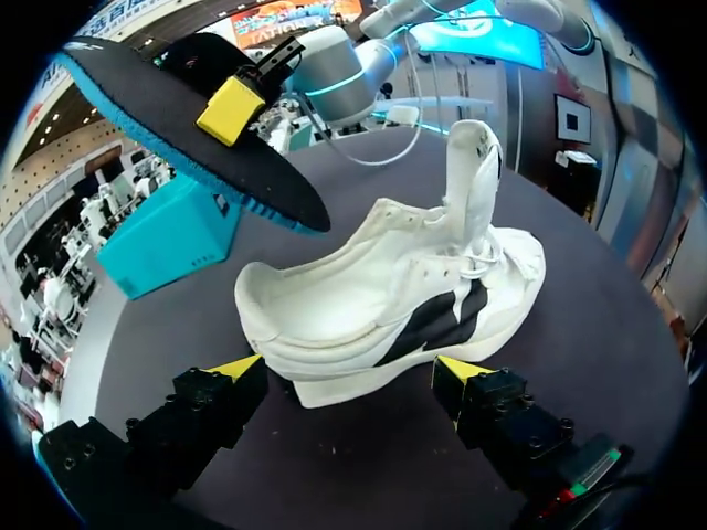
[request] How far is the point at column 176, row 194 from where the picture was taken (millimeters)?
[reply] Depth: 559 millimeters.
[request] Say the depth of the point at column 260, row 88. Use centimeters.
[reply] It's about 12.2 centimeters away.
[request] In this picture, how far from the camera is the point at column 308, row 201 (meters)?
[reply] Around 0.108 meters.
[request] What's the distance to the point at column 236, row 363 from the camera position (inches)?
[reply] Looks like 3.3 inches.
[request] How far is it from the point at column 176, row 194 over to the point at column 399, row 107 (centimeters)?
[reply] Approximately 166.6 centimeters.
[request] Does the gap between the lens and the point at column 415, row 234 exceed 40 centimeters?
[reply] No
